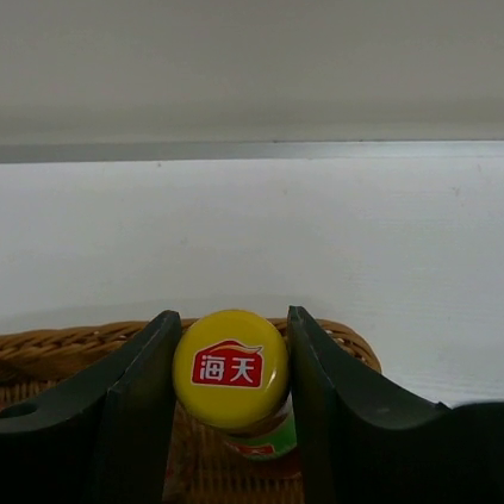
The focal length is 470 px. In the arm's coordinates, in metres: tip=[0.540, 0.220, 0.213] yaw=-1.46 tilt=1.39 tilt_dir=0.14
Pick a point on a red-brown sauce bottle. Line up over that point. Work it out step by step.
Red-brown sauce bottle: at (230, 375)
Where the gripper would land: (285, 424)
Offset right in the image ≈ 0.003 m
Offset up in the image ≈ -0.025 m, after correcting for the viewing angle (in raw pixels, the point is above the landing spot)
Image right, in the arm's axes = (cos(yaw), sin(yaw)) = (cos(-1.46), sin(-1.46)) = (0.111, -0.994)
Image up, in the arm's axes = (-sin(yaw), cos(yaw)) = (0.994, 0.111)
Move = offset right × image right + offset up × image up = 0.003 × (0.111, -0.994) + (-0.025) × (0.994, 0.111) = (-0.025, -0.006) m
New position = tip + move = (0.540, 0.220) + (-0.025, -0.006) = (0.515, 0.214) m
Length of the move = √((-0.025)² + (-0.006)²) = 0.026 m
Lined up before moving (within 0.02 m)? 0.026 ≥ 0.02, so no
